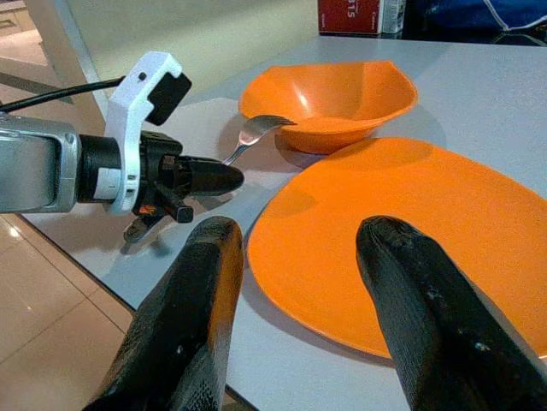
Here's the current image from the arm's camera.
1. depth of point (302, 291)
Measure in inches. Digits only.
8.6
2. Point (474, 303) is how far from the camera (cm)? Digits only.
6.1
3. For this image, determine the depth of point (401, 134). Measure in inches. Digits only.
14.9
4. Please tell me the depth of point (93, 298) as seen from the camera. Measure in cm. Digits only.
111.6
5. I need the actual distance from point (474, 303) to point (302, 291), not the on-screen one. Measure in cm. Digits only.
16.2
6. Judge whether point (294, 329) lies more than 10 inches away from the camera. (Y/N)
N
